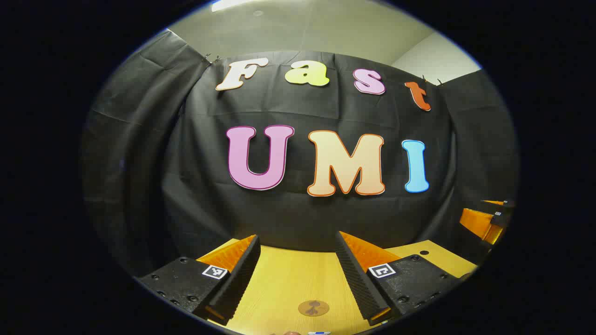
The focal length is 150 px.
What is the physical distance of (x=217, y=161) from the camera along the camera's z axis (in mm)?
651

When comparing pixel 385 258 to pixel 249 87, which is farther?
pixel 249 87

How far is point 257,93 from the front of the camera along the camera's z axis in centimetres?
70.6

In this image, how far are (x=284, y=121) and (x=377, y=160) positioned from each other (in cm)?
47.5

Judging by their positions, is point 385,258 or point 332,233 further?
point 332,233

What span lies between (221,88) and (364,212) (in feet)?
3.774

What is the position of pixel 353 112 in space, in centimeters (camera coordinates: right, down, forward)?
(28.4, -33.3, 66.7)

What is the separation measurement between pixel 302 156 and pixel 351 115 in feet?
1.143

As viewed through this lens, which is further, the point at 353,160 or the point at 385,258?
the point at 353,160

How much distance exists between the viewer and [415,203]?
1.753 ft

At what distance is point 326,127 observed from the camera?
65.8 centimetres

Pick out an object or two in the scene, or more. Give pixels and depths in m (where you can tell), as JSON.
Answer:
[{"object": "black block", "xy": [179, 284]}, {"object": "small square black-and-white marker", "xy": [215, 271], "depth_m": 0.062}]

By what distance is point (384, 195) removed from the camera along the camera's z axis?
22.26 inches

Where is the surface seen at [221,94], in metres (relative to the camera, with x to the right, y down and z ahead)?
(-0.460, -0.520, 0.709)

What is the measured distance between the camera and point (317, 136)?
63.8 cm

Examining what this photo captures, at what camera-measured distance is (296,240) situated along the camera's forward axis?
0.630m

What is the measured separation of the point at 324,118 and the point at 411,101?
631mm

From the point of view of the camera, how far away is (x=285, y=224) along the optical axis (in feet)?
2.071
